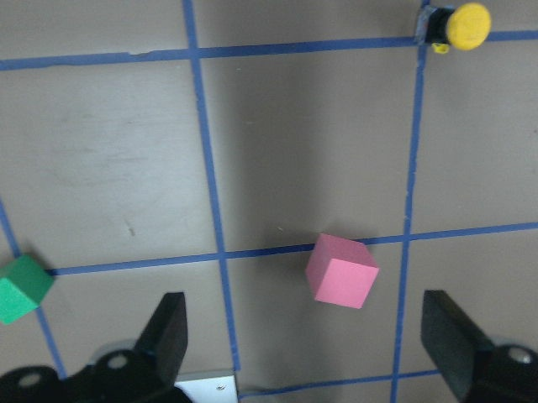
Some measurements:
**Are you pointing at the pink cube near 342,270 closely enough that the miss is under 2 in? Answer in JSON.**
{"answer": false}

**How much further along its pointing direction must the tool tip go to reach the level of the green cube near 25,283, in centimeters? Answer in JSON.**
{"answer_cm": 25.4}

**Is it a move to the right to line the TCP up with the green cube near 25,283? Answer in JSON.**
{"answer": false}

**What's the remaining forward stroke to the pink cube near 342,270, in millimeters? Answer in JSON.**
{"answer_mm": 270}

